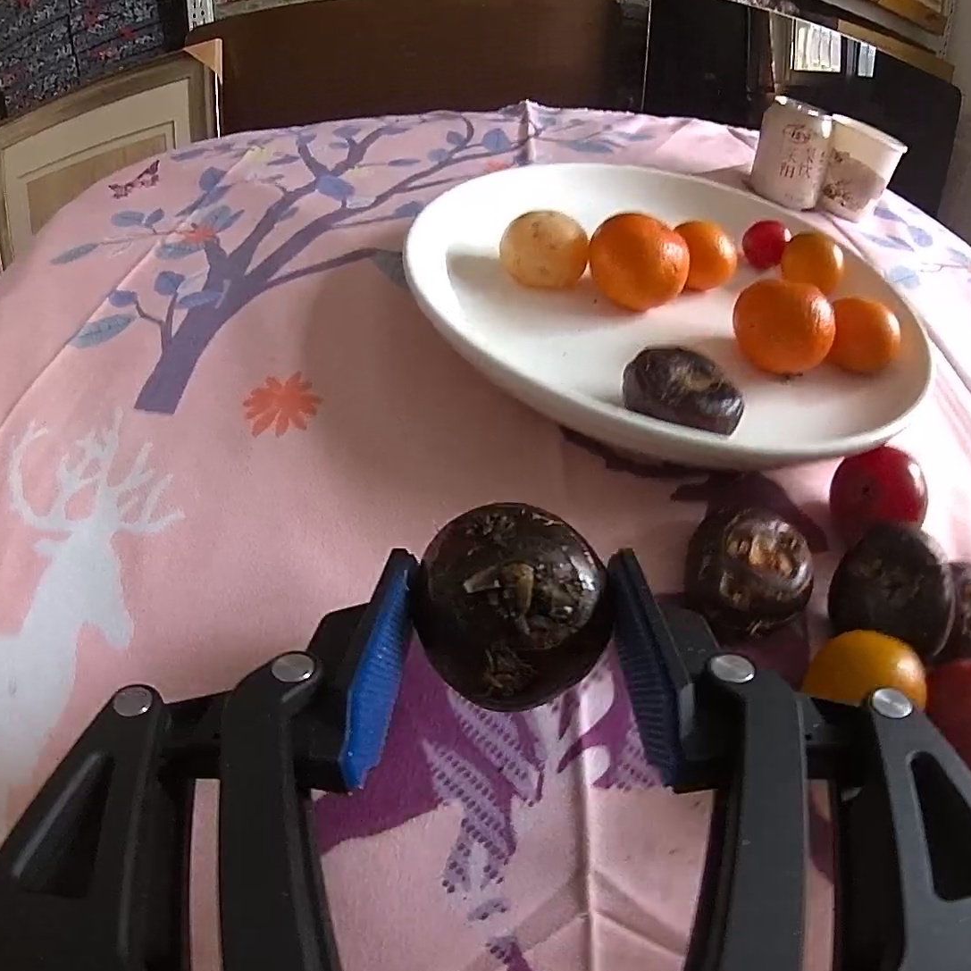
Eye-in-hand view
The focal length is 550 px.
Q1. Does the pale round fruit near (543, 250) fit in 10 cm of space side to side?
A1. yes

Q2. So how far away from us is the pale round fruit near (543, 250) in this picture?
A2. 23.8 cm

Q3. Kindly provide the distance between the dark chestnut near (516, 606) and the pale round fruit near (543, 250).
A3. 18.1 cm

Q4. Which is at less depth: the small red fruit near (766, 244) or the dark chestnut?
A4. the dark chestnut

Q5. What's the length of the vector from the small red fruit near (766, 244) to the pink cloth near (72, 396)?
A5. 37.3 cm

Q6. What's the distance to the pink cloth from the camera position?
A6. 19.7 cm

